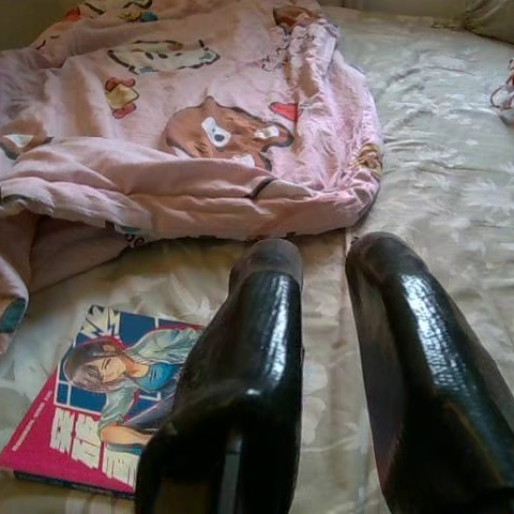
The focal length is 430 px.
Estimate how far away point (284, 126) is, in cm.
69.2
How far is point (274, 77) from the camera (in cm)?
81.4
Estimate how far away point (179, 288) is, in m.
0.447
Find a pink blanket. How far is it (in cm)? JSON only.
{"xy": [151, 120], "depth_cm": 66.5}
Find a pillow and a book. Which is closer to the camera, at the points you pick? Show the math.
Pillow: pixel (494, 21), depth ≈ 116.2 cm
Book: pixel (89, 423), depth ≈ 32.9 cm
Comparison: 32.9 < 116.2
Closer to the camera: book
